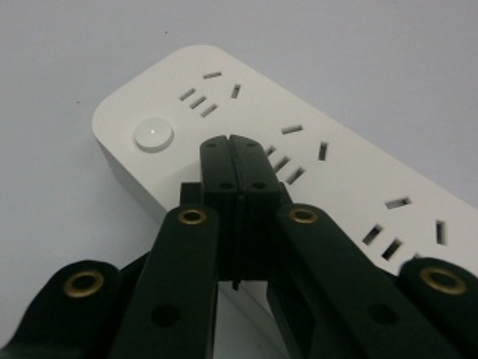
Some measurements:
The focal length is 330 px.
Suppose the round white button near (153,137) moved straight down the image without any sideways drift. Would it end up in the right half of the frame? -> no
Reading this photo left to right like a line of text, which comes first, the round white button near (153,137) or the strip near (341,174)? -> the round white button
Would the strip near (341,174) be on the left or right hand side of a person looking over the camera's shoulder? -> right
